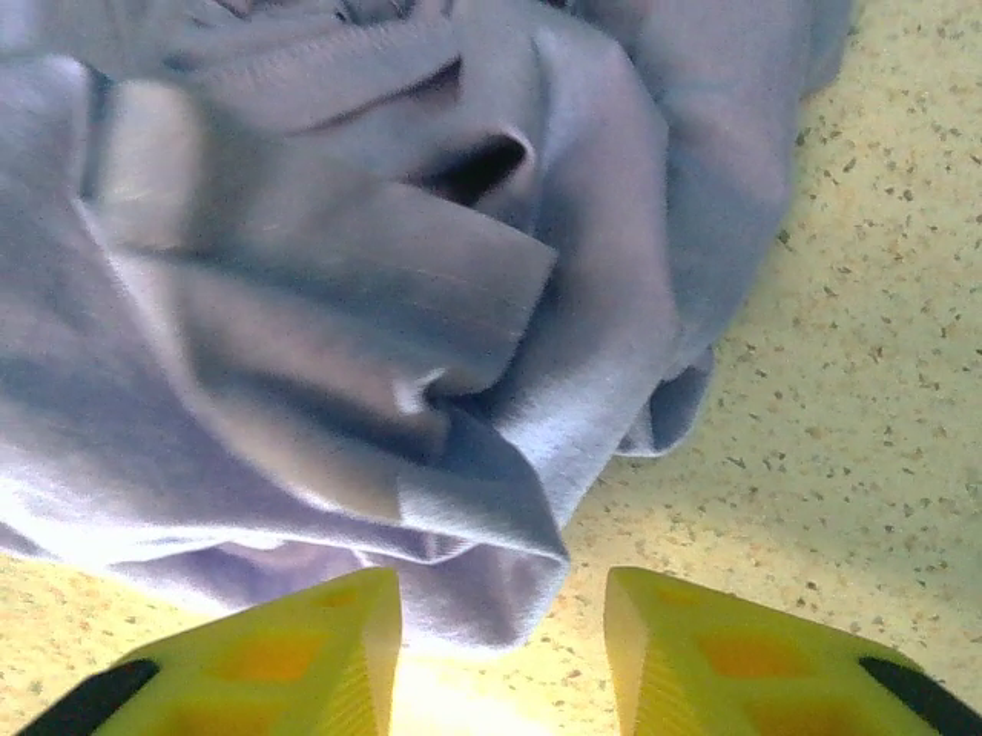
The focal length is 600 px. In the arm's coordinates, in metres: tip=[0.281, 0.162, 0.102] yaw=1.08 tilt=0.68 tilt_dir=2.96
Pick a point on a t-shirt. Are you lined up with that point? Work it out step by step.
T-shirt: at (491, 523)
Spot straight below the gripper: (537, 570)
Offset right in the image ≈ -0.004 m
Offset up in the image ≈ 0.010 m
Image right, in the arm's axes = (cos(yaw), sin(yaw)) = (cos(1.08), sin(1.08)) = (0.471, 0.882)
Image up, in the arm's axes = (-sin(yaw), cos(yaw)) = (-0.882, 0.471)
Move = offset right × image right + offset up × image up = -0.004 × (0.471, 0.882) + 0.010 × (-0.882, 0.471) = (-0.011, 0.001) m
Goal = tip + move = (0.281, 0.162) + (-0.011, 0.001) = (0.270, 0.163) m
Distance to move = √((-0.011)² + 0.001²) = 0.011 m
Lined up (within 0.02 m)? 0.011 < 0.02, so yes
